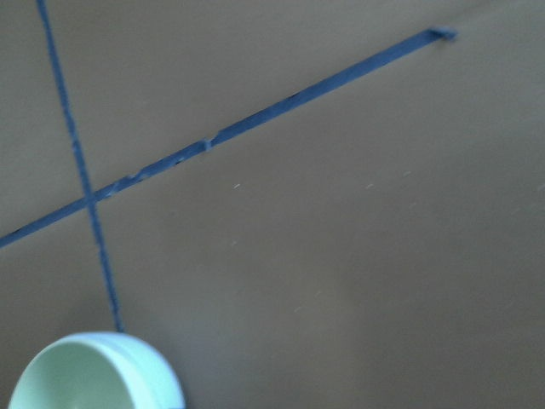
The extra depth of the green bowl seen at column 86, row 377 over pixel column 484, row 315 is 70 millimeters.
Depth comparison of pixel column 105, row 320 and pixel column 456, row 375: the farther is pixel column 105, row 320.
The distance of the green bowl seen at column 86, row 377 from pixel column 456, row 375 is about 273 millimeters.
The distance from the camera to pixel column 531, row 12 is 237 millimeters.
Comparing how far pixel column 478, row 258 and pixel column 72, row 189 are from the camera, the nearer is pixel column 478, row 258.
The 3D distance between pixel column 72, row 189 and pixel column 531, row 12 comes to 376 millimeters.
The depth of pixel column 518, row 258 is 237 millimeters.
